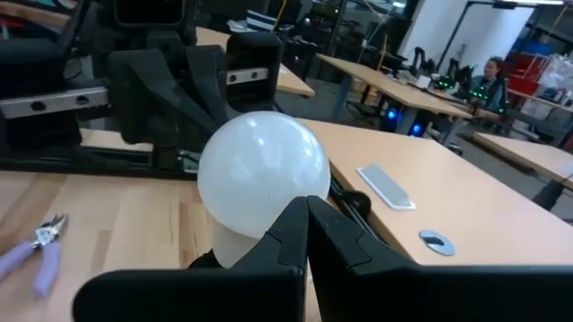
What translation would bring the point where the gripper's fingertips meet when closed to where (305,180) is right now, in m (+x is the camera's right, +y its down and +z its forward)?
(-0.002, -0.010, 0.004)

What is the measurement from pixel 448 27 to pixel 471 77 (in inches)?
74.86

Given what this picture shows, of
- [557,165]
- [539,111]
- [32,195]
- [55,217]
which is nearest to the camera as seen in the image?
[55,217]

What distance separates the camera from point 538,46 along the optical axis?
500.9cm

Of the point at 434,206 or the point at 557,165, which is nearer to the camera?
the point at 434,206

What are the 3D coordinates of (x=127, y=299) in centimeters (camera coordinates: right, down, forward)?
(-1.8, 1.6, 3.4)

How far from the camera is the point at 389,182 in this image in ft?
2.456

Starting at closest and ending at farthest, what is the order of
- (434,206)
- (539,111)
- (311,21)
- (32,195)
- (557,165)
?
1. (32,195)
2. (434,206)
3. (557,165)
4. (311,21)
5. (539,111)

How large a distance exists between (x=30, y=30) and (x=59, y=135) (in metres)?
1.832

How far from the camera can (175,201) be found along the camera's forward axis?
51.0 cm

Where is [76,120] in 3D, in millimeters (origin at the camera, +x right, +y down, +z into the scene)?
(-127, -24, 176)

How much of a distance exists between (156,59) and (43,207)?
397 mm

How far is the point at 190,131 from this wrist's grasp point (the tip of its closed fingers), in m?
0.090

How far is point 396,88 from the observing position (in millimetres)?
2821

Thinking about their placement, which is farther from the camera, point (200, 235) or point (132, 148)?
point (132, 148)

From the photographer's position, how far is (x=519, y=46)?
16.817 feet

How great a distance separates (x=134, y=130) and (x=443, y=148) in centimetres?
136.9

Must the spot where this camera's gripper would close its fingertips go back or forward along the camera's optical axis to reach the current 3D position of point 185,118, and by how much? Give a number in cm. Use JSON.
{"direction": "forward", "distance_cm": 5.0}

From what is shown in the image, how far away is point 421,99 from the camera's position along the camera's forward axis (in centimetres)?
266.5

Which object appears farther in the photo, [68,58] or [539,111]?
[539,111]

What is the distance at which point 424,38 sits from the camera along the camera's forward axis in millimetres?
4870

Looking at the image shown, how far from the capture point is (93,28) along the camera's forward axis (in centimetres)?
17.7

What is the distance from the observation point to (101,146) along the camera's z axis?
579 millimetres

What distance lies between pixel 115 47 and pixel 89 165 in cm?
41.5

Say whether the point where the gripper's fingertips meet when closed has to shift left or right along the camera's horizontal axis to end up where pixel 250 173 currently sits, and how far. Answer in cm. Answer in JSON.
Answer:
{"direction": "left", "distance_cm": 2.3}

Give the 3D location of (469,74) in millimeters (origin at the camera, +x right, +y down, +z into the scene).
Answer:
(2183, -994, 3401)

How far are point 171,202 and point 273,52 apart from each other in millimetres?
363
